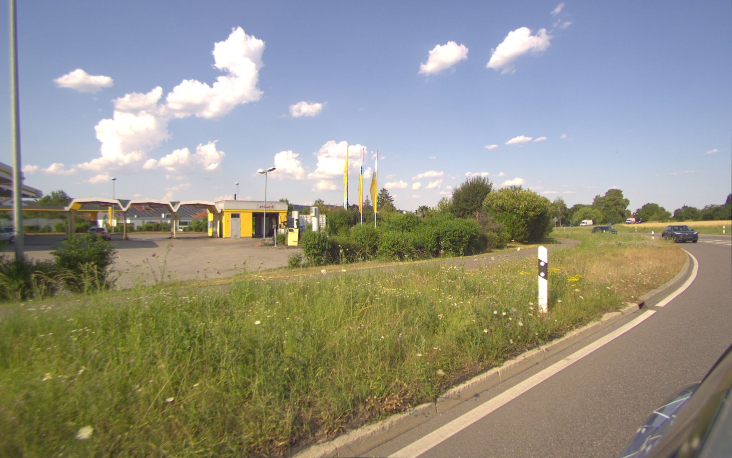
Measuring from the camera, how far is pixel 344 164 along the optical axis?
37.1 meters

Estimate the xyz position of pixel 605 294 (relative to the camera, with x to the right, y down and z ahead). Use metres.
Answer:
(4.27, 1.17, 6.61)

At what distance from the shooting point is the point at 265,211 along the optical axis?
4771cm

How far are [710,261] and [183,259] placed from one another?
83.0 feet

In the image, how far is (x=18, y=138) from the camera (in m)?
8.05

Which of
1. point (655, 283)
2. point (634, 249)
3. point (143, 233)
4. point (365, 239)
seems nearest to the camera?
point (655, 283)

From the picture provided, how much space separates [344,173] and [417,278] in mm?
30318

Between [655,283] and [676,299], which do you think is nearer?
[676,299]

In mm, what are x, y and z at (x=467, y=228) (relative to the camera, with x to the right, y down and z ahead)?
(5083, 178, 18094)

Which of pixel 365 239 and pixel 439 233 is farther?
pixel 439 233

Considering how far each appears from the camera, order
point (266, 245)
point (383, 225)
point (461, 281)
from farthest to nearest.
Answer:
point (266, 245)
point (383, 225)
point (461, 281)

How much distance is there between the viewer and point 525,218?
26.9m

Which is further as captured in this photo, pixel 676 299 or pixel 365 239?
pixel 365 239

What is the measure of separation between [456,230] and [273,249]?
44.3ft

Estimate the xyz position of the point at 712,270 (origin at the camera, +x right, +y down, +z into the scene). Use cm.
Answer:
(1173, 147, 1262)

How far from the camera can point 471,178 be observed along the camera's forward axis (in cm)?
6137

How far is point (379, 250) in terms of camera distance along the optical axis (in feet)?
51.7

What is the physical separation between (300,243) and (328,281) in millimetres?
6705

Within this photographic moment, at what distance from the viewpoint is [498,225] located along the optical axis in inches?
924

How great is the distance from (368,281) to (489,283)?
2278 millimetres

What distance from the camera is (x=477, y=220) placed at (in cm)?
2103

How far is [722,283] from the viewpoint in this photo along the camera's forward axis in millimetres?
9711

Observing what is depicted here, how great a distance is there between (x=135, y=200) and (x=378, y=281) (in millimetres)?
41574
